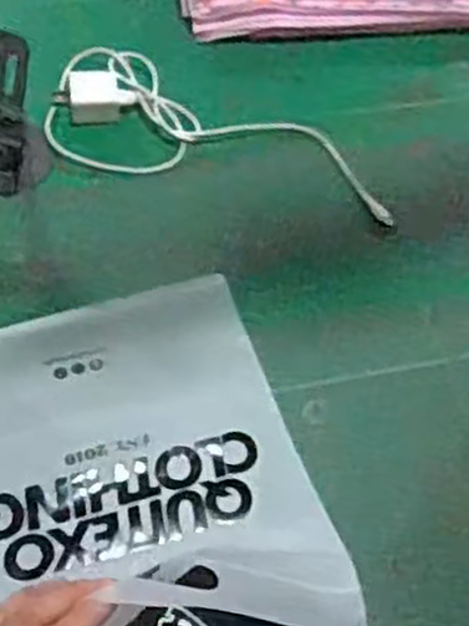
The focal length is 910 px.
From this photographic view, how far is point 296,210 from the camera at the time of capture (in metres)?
0.788

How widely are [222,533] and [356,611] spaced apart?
140mm

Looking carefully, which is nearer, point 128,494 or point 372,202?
point 128,494

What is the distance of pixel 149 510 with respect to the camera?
612 millimetres

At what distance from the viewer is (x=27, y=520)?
23.55 inches

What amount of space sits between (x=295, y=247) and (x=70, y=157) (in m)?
0.204

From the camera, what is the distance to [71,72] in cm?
82.6

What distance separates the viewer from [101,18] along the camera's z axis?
92.7 cm

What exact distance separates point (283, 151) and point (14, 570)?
16.95 inches

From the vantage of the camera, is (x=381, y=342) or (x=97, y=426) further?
(x=381, y=342)

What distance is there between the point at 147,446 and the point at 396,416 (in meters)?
0.194

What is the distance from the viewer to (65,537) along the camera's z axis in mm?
594

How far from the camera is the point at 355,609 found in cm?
49.0

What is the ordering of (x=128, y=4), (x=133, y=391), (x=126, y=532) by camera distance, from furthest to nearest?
(x=128, y=4)
(x=133, y=391)
(x=126, y=532)

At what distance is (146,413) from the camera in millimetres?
657

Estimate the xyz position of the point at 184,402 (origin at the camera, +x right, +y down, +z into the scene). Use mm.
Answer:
(-36, 66, 663)

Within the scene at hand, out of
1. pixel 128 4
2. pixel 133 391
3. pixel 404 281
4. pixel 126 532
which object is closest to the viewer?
pixel 126 532

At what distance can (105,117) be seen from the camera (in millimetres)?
820

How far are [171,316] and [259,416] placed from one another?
0.108 metres

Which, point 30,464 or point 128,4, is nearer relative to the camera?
point 30,464

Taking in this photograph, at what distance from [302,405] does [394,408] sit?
2.96 inches

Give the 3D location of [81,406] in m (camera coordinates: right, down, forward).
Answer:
(-0.111, 0.068, 0.657)

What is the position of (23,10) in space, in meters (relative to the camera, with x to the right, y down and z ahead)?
(-0.202, -0.285, 0.910)
